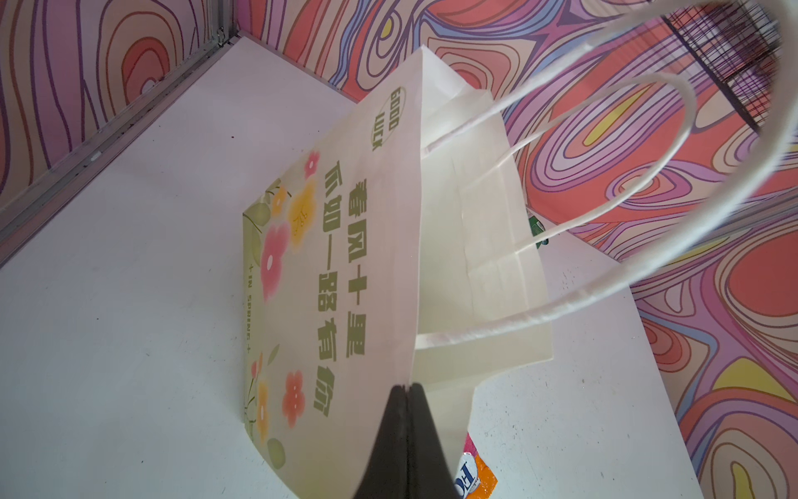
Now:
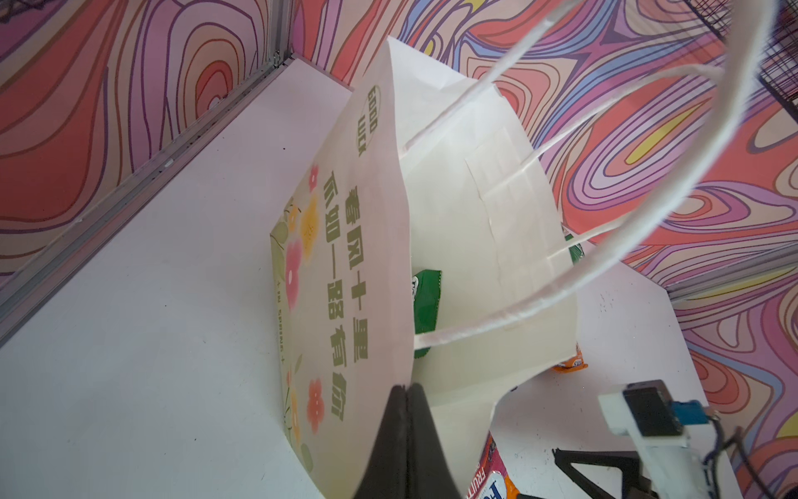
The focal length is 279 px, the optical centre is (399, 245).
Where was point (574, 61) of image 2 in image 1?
[532, 43]
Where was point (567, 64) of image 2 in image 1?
[526, 45]
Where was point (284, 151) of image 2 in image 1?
[233, 140]
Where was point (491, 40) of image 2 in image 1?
[450, 19]
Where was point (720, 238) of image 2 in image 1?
[666, 214]
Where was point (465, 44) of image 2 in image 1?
[425, 23]
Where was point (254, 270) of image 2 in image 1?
[204, 272]
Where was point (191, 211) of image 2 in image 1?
[124, 211]
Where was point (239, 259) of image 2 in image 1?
[185, 261]
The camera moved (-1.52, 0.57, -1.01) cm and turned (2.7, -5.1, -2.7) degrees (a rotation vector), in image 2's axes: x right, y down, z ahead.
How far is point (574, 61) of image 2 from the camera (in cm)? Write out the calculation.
In image 1: (532, 43)
Lens distortion: small, but non-square pixels can throw off triangulation
Estimated depth ≈ 50.1 cm
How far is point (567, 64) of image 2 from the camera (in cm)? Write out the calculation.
In image 1: (526, 45)
Lens distortion: small, but non-square pixels can throw off triangulation
Estimated depth ≈ 50.5 cm
